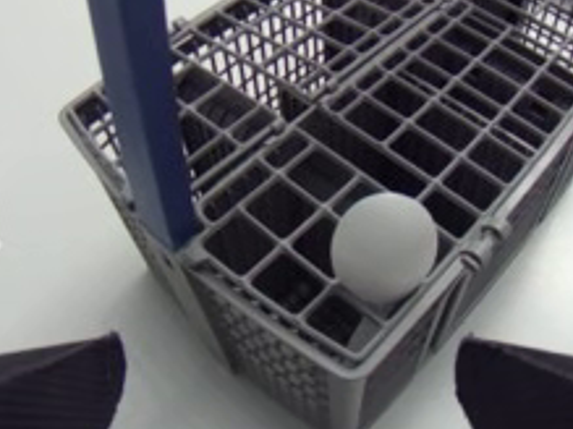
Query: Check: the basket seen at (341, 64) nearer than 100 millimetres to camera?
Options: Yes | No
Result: No
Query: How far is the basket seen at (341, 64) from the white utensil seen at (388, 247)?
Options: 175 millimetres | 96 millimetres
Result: 96 millimetres
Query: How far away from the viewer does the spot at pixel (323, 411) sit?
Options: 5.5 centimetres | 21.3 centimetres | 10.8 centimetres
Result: 21.3 centimetres
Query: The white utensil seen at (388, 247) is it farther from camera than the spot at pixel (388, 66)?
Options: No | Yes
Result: No
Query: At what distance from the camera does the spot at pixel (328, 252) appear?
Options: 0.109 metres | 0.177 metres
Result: 0.177 metres
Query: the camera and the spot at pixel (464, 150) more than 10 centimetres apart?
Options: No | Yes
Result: Yes
